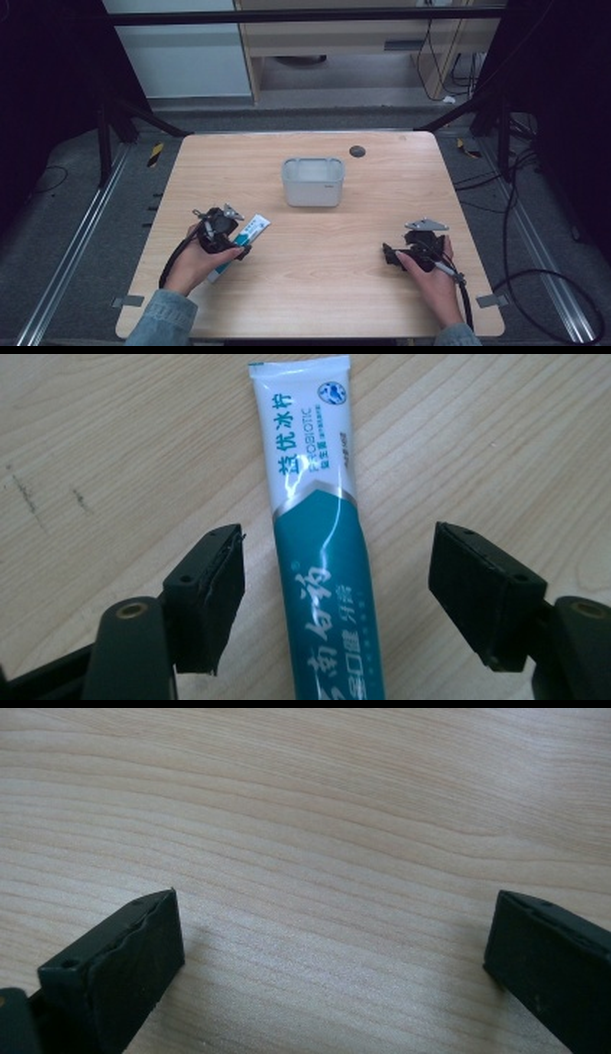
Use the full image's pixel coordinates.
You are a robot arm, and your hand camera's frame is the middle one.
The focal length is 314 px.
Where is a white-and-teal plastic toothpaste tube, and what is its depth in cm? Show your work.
Pixel: (317, 533)
Edges: (274, 535), (358, 527)
Span in pixels = sqrt((358 - 274)^2 + (535 - 527)^2) = 84 px
True span ≈ 3.2 cm
Depth = focal length * true span / span in pixels = 314 * 3.2 / 84 = 12.0 cm
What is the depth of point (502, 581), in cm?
6.9
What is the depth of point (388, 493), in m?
0.14
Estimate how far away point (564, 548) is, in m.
0.13
